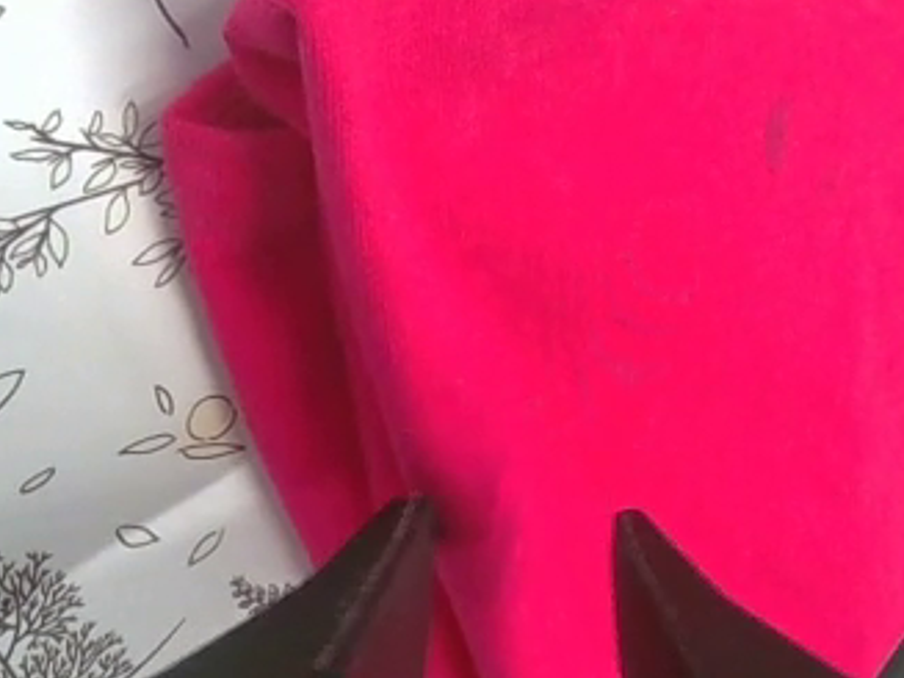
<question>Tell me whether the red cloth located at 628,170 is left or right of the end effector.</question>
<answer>Right for the red cloth located at 628,170.</answer>
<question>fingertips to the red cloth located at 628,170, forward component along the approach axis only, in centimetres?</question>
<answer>4.6 cm forward.</answer>
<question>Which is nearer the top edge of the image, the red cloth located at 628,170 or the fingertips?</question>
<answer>The red cloth located at 628,170 is nearer the top of the image than the fingertips.</answer>
